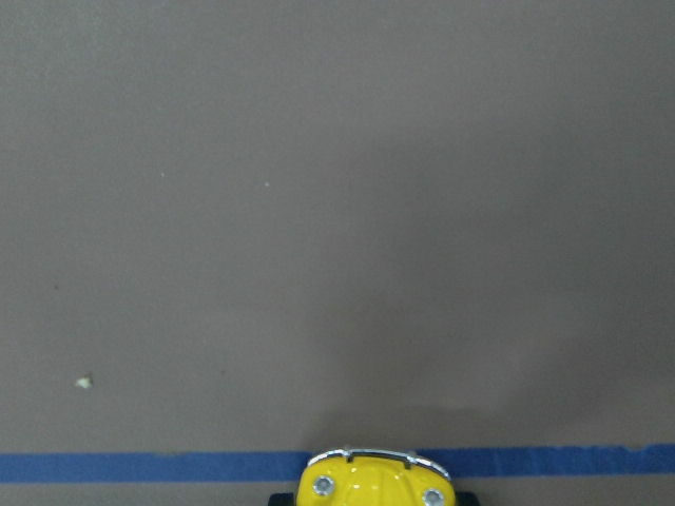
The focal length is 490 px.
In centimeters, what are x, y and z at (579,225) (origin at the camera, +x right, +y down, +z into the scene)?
(7.8, -1.0, 15.8)

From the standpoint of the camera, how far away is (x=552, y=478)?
0.16 meters

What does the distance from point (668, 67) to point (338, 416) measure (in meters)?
0.15

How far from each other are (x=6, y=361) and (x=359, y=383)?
0.12m

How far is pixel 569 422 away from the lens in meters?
0.16

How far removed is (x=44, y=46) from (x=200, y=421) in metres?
0.13

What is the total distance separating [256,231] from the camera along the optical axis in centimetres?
15.8

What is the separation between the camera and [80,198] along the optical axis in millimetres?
157

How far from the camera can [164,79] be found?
0.15 metres

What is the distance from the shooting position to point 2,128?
156mm

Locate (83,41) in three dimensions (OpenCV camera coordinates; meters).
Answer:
(-0.080, -0.068, 0.154)

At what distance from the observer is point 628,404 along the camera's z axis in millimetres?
161

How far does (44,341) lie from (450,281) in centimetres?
13.4

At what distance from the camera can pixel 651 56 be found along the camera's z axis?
155mm

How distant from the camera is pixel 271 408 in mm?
161

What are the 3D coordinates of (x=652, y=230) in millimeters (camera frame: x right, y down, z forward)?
(102, -8, 158)

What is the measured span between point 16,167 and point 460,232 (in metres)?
0.14
